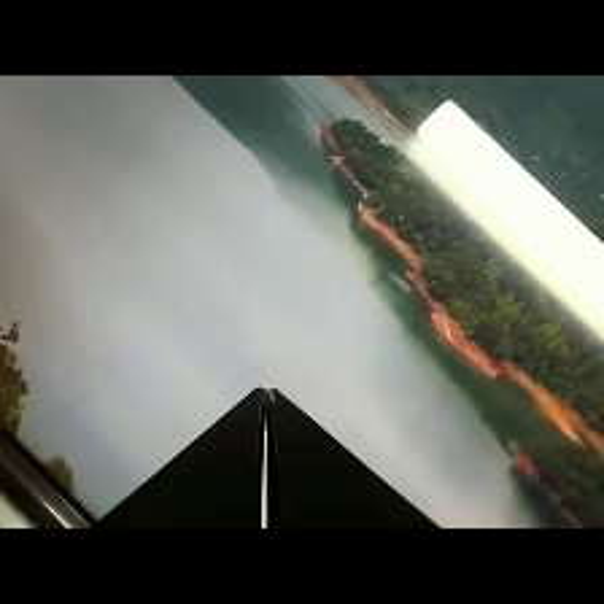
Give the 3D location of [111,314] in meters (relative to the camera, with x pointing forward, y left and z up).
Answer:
(0.381, 0.093, 0.013)

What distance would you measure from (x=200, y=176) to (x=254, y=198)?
36 mm

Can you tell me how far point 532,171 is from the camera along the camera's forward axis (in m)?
0.356

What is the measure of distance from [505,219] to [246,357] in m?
0.171

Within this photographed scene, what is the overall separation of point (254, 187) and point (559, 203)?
0.177 metres

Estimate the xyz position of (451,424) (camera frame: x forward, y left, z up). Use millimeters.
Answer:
(363, -111, -52)

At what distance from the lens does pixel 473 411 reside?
1.190 feet

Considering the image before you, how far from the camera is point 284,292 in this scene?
373mm

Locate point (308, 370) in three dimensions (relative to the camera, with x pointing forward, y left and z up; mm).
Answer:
(371, -28, -21)

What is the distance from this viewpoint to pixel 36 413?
383 millimetres

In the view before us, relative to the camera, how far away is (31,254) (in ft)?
1.264

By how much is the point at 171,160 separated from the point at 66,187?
68 millimetres

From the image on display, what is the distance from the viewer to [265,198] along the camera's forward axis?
37.5 cm

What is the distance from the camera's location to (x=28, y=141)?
38.8 cm

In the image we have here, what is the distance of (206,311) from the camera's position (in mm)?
377

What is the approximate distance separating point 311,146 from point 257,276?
0.085 m

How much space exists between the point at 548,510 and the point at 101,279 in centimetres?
29.8

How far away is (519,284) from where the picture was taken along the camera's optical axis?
360 millimetres
